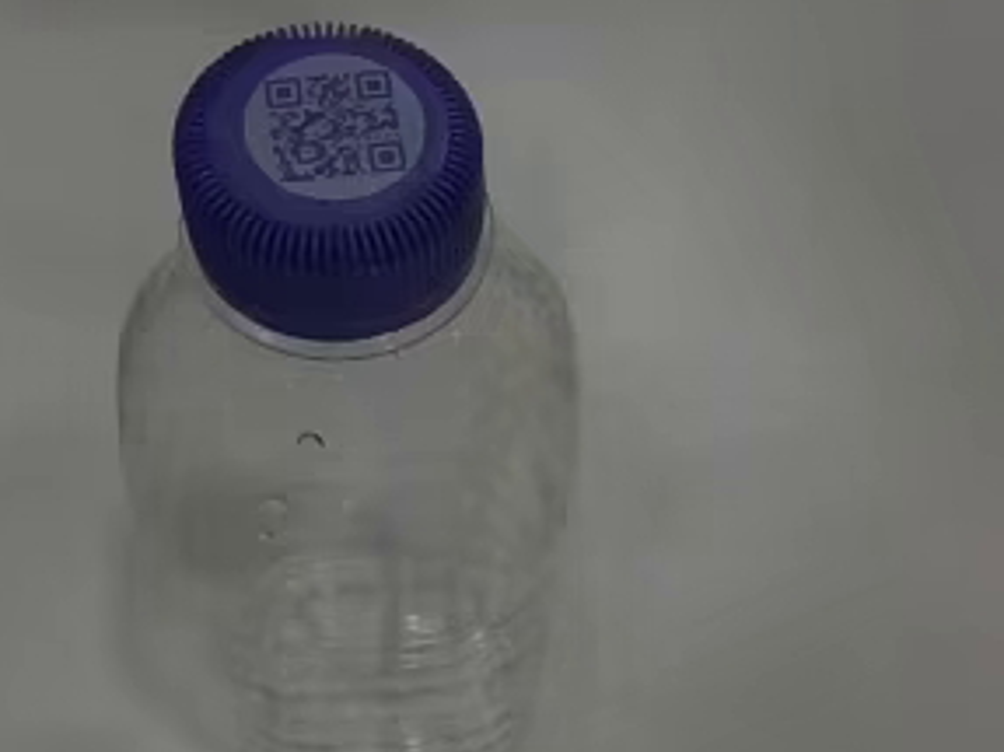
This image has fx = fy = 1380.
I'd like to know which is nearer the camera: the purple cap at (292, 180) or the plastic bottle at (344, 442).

purple cap

